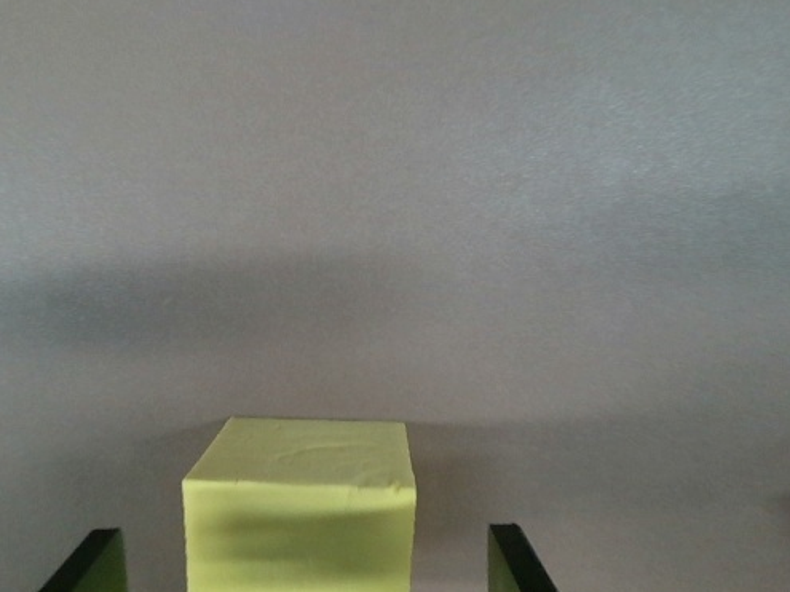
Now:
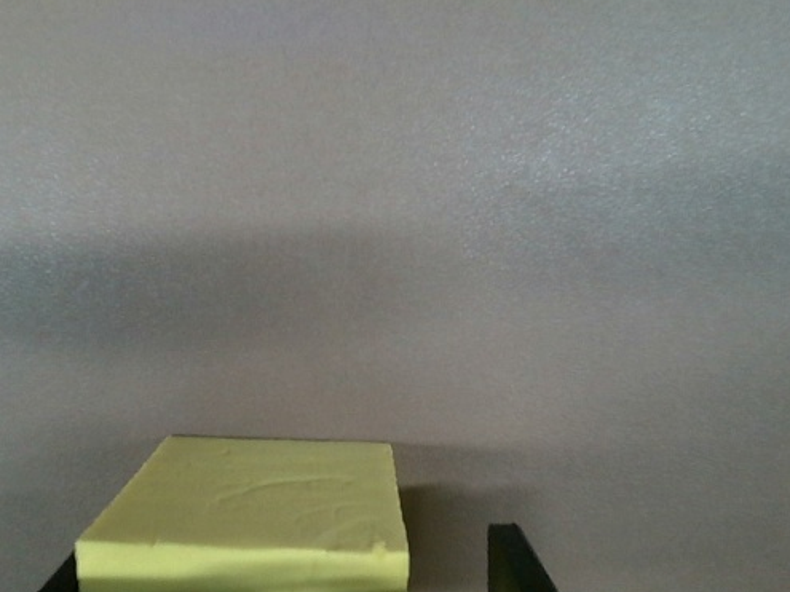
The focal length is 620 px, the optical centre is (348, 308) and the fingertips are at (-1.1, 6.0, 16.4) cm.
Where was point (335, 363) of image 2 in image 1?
[361, 360]
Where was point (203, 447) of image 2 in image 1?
[260, 424]
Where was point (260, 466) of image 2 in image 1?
[306, 437]
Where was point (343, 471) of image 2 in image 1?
[368, 440]
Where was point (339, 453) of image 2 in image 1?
[364, 428]
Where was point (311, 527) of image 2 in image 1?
[346, 473]
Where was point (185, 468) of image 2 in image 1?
[250, 437]
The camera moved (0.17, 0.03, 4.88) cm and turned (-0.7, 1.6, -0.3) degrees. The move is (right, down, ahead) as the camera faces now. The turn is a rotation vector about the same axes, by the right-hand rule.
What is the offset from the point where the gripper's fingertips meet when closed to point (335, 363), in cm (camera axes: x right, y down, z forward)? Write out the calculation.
Same point in image 1: (361, 360)
Lens distortion: small
Without the rotation = (361, 360) rotated by (0.7, -1.6, 0.3) degrees = (343, 352)
Disparity in y = 352 − 363 = -11 px
Pixels from centre = 352 − 308 = 44 px
Depth = (focal length × move down − pixels from centre × move ahead) ÷ disparity = (620 × 0.03 − 44 × 4.88) ÷ (-11) = (18.6 − 214.72) ÷ (-11) = -196.12 ÷ (-11) = 17.8 cm
Right of the camera = (x − centre x) × depth ÷ focal length = (335 − 348) × 17.8 ÷ 620 = -0.4 cm
Down from the camera = (y − centre y) × depth ÷ focal length = (363 − 308) × 17.8 ÷ 620 = 1.6 cm
Offset = (right, down, depth) − fingertips = (-0.4, 1.6, 17.8) − (-1.1, 6.0, 16.4) = (0.7, -4.4, 1.4) cm
Between the fingers? no
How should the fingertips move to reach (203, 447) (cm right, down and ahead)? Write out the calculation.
Same point in image 1: (260, 424)
Lens distortion: small
Without the rotation = (260, 424) rotated by (0.7, -1.6, 0.3) degrees = (242, 416)
Disparity in x = 242 − 203 = 39 px
Pixels from centre = 242 − 348 = -106 px
Depth = (focal length × move right − pixels from centre × move ahead) ÷ disparity = (620 × 0.17 − (-106) × 4.88) ÷ 39 = (105.4 − (-517.28)) ÷ 39 = 622.68 ÷ 39 = 16.0 cm
Right of the camera = (x − centre x) × depth ÷ focal length = (203 − 348) × 16.0 ÷ 620 = -3.7 cm
Down from the camera = (y − centre y) × depth ÷ focal length = (447 − 308) × 16.0 ÷ 620 = 3.6 cm
Offset = (right, down, depth) − fingertips = (-3.7, 3.6, 16.0) − (-1.1, 6.0, 16.4) = (-2.6, -2.4, -0.4) cm
Between the fingers? no
